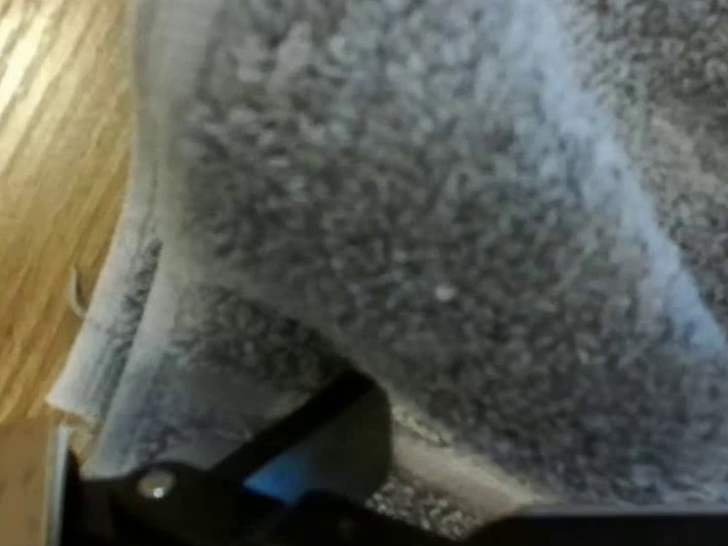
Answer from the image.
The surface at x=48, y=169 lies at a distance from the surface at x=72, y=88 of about 16 mm.
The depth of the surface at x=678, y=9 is 133 mm.
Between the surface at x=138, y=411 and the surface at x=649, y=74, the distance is 119 mm.
